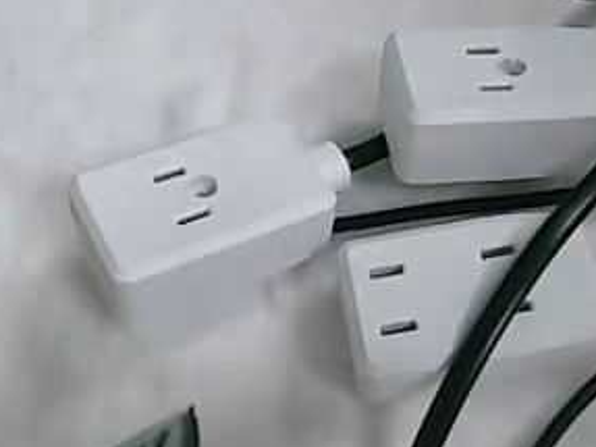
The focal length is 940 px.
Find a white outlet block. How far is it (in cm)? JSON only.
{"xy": [196, 221], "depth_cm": 16.2}
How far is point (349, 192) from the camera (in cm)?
18.8
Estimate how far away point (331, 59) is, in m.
0.197
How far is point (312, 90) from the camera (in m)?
0.195
